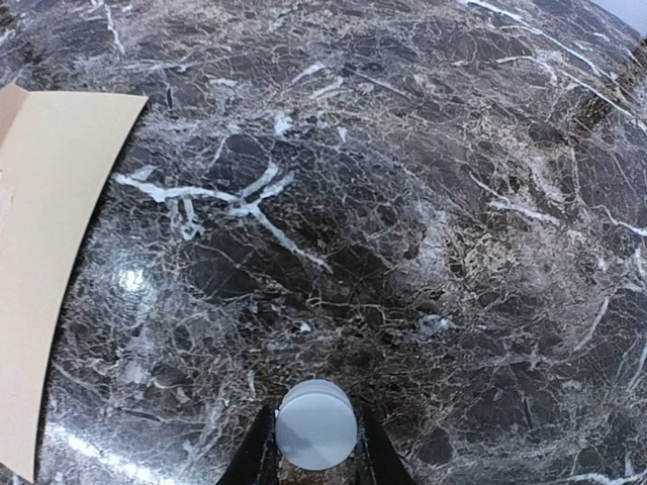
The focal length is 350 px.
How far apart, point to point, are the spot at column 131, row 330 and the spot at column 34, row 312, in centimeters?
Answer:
5.8 cm
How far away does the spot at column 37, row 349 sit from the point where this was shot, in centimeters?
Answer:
12.6 cm
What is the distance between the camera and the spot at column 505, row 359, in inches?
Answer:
5.4 in
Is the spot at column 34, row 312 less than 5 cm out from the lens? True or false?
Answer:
false
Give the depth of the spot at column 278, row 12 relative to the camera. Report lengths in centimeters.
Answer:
19.8 cm
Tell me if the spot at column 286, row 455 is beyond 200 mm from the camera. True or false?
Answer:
false
